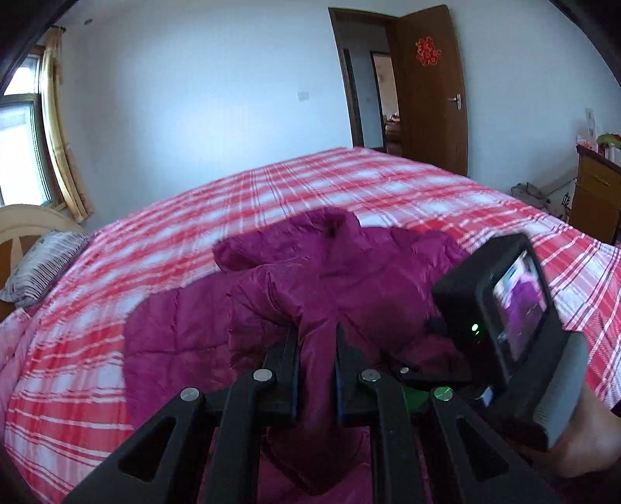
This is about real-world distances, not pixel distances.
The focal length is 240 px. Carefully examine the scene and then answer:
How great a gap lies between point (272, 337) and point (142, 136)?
196.9 cm

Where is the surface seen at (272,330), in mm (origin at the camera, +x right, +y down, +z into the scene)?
(-23, 36, 126)

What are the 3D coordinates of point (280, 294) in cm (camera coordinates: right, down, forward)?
(-1.7, 1.4, 12.0)

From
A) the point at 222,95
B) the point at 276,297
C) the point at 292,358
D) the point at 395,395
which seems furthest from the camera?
the point at 222,95

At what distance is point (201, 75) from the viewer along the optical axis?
3.906ft

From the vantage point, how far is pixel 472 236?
32.3 centimetres

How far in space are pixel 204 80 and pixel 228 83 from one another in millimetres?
195

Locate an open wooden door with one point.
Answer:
(431, 89)

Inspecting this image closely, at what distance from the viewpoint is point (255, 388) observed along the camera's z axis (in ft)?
0.23

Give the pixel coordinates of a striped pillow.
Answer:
(43, 268)

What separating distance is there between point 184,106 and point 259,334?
6.252 ft

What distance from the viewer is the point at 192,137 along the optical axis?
4.653 feet

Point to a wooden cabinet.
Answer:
(594, 186)

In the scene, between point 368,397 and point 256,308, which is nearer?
point 368,397

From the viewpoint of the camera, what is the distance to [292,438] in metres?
0.08

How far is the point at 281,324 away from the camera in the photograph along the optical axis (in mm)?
123

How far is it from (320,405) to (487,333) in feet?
0.27

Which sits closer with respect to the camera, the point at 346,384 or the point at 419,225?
the point at 346,384

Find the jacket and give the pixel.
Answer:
[311,295]

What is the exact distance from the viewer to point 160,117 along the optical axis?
4.048ft

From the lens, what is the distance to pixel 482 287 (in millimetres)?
93
